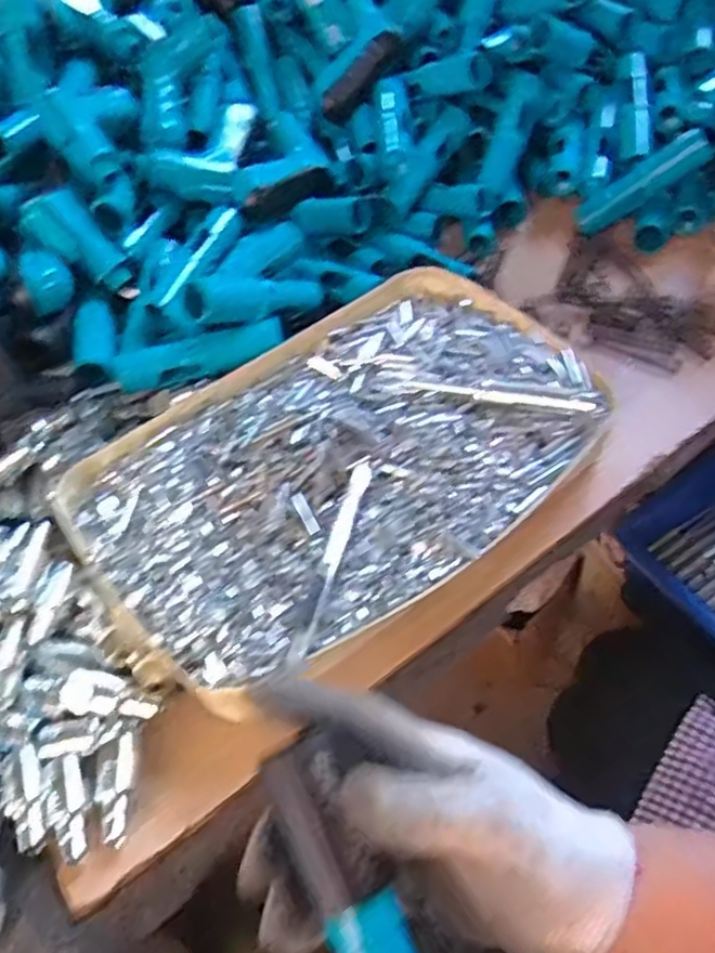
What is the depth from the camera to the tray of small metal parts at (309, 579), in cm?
47.7
